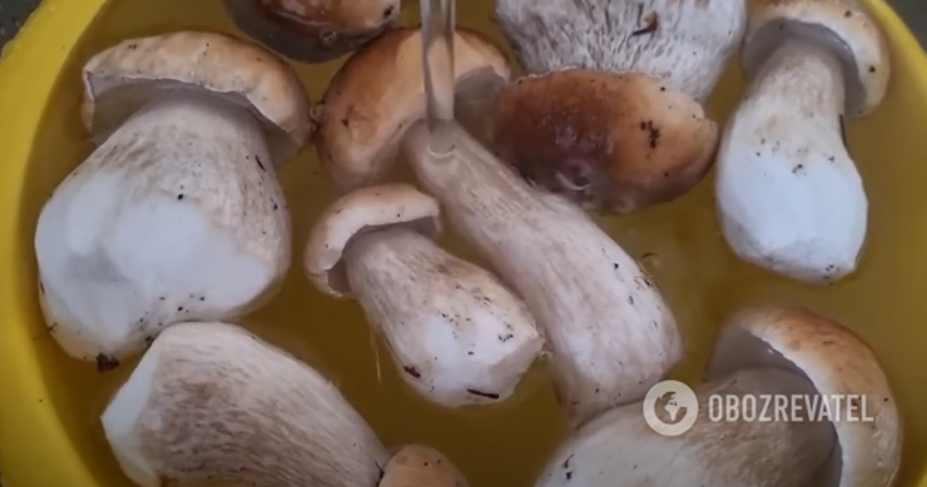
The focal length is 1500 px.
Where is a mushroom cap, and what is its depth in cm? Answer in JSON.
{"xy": [204, 73], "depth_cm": 43.5}
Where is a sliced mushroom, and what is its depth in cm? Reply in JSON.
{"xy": [171, 193], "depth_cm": 42.8}
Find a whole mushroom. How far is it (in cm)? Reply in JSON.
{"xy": [513, 229], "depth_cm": 45.9}
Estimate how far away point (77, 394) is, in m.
0.449
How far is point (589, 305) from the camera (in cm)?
44.4
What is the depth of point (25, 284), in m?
0.445
